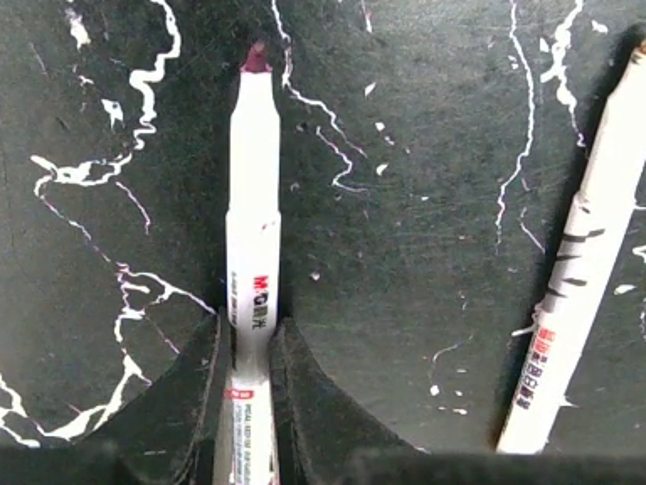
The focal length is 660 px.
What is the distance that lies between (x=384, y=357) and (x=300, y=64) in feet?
0.259

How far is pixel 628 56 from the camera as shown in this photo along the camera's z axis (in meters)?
0.110

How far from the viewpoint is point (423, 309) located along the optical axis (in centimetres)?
14.8

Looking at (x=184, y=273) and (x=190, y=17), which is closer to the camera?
(x=190, y=17)

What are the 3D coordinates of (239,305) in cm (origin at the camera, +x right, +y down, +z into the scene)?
(-1.7, 1.3, 13.2)

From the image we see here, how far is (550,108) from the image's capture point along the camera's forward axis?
11.6 cm

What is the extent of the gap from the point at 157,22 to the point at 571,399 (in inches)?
5.53

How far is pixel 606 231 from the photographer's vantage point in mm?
124

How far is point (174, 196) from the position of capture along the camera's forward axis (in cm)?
12.1

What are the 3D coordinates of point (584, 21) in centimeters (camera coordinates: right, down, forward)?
(4.0, -3.4, 10.6)

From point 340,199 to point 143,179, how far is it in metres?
0.037

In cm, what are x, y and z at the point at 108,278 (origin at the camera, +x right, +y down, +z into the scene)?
(-4.5, 0.8, 13.4)

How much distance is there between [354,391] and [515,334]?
0.135 feet

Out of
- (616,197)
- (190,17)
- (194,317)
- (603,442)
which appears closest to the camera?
(190,17)

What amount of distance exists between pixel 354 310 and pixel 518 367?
48mm

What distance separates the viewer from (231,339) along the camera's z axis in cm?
13.3

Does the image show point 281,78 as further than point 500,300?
No

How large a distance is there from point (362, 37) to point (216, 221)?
0.045 m

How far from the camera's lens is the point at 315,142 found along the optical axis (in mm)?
116

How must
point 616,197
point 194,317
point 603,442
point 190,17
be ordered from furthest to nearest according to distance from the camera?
point 603,442
point 194,317
point 616,197
point 190,17

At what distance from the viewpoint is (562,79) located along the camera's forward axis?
11.2cm

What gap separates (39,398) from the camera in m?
0.160

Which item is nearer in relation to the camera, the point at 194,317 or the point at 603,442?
the point at 194,317
